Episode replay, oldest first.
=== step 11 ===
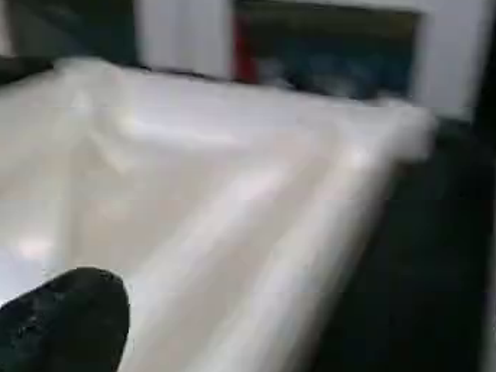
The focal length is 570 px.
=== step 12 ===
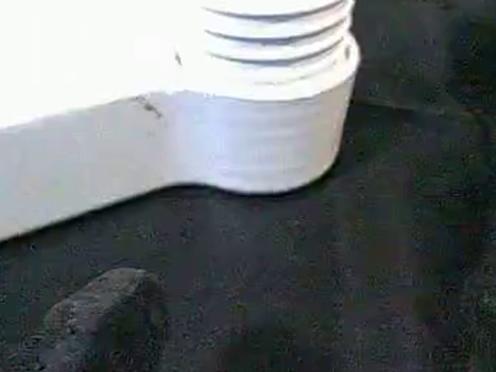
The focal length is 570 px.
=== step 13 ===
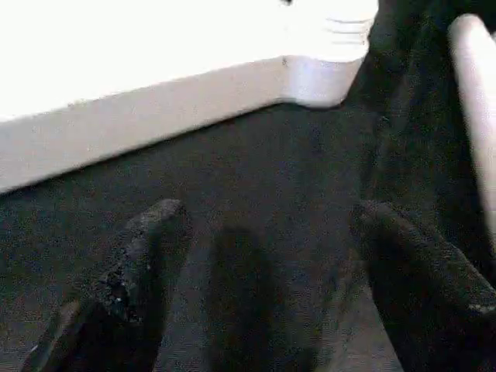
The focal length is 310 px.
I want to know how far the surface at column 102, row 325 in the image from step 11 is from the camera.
8.8 cm.
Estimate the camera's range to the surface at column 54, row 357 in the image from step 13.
4.8 cm.
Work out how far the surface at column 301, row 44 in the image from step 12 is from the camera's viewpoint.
15.7 cm.
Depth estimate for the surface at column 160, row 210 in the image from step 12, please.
17.8 cm.
